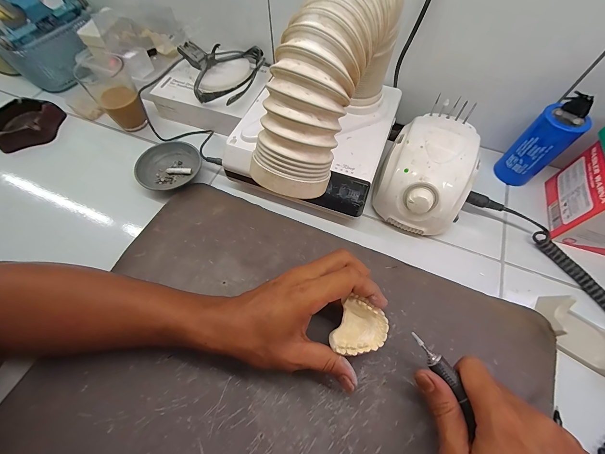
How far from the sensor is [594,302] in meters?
0.306

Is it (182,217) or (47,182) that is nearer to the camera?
(182,217)

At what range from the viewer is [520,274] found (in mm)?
328

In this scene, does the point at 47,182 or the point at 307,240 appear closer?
the point at 307,240

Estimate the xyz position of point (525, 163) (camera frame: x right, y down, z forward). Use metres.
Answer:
(0.297, -0.085, 0.357)

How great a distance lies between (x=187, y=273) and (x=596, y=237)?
1.606 ft

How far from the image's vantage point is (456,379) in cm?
23.1

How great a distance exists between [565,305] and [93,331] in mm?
467

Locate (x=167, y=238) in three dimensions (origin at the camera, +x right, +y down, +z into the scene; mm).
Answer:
(-177, 15, 351)

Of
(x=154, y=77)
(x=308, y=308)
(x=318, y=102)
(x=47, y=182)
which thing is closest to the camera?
(x=318, y=102)

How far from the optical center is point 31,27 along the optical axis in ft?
1.370

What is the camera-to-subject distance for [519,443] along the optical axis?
181mm

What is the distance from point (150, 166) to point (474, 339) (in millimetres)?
475

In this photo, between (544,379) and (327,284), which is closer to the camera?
(327,284)

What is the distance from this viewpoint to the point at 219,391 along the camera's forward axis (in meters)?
0.267

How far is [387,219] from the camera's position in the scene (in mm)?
347

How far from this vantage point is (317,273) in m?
0.250

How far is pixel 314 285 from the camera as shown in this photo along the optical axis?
0.232 m

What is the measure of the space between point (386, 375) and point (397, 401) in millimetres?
23

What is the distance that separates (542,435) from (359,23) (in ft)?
0.976

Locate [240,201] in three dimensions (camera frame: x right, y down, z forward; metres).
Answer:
(-0.088, -0.036, 0.380)

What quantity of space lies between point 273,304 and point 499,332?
0.803 ft

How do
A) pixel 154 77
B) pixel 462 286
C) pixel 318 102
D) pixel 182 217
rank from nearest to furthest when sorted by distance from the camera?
pixel 318 102, pixel 462 286, pixel 182 217, pixel 154 77
